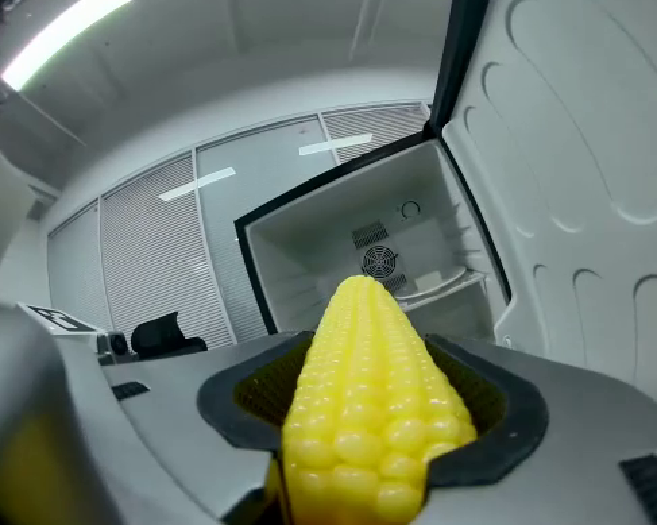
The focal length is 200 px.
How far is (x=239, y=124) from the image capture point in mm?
1480

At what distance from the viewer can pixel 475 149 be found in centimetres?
16.2

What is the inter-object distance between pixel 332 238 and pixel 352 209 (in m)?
0.105

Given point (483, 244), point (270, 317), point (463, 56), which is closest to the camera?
point (463, 56)

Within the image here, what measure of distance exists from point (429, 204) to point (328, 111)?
1608 mm

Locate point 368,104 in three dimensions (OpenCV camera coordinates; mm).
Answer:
(316, -1420, 1493)

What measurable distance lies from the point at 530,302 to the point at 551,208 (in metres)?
0.124

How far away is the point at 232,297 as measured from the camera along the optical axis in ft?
4.507

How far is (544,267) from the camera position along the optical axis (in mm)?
127

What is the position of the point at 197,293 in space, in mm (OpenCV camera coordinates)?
(-920, 230, 1370)

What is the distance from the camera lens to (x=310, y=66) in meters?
1.513

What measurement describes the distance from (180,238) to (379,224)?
153.8 cm

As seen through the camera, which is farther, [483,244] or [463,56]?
[483,244]

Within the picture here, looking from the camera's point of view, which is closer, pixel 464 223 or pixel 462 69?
pixel 462 69

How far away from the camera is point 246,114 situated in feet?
4.880

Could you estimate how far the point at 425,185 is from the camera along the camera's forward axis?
1.253 feet

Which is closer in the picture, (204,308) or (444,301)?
(444,301)

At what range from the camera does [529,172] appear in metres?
0.103

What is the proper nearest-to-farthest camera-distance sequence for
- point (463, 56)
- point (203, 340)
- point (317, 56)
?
point (463, 56)
point (203, 340)
point (317, 56)

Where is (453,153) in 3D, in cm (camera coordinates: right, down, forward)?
(14.3, -12.6, 18.6)

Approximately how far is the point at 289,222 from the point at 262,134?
1524mm

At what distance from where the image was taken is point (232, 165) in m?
1.458

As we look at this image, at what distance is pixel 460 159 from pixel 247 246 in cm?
36.7
